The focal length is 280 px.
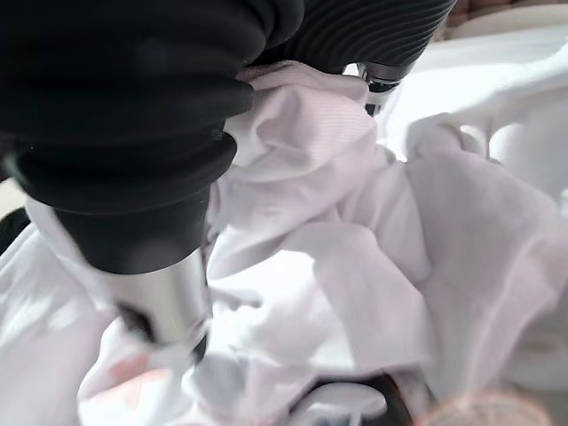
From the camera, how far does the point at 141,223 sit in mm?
64

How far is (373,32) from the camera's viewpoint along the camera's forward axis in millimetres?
77

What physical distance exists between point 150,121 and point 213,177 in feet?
0.074

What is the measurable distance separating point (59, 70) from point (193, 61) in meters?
0.019

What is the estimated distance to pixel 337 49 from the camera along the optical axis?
83mm

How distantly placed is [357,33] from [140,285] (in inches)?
3.54

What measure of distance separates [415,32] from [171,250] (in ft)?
0.298

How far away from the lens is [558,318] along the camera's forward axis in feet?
0.269

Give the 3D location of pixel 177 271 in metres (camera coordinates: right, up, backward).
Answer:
(-0.026, -0.012, -0.076)

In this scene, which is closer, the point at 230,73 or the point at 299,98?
the point at 230,73

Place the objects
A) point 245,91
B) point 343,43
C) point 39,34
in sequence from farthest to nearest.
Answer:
point 343,43, point 245,91, point 39,34

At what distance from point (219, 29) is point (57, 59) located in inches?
0.95

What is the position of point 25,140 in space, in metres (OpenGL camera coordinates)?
(-0.059, 0.021, -0.067)

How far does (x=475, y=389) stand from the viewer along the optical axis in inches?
3.35

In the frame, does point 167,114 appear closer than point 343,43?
Yes

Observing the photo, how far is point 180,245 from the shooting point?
72 mm

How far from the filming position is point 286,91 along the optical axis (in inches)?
3.32

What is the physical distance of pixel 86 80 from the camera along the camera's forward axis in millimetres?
40

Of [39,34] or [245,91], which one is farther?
[245,91]

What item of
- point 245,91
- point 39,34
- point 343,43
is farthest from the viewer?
point 343,43

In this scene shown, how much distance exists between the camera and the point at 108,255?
0.066 m

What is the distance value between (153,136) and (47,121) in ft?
0.065

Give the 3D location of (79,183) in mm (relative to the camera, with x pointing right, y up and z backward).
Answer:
(-37, 8, -53)
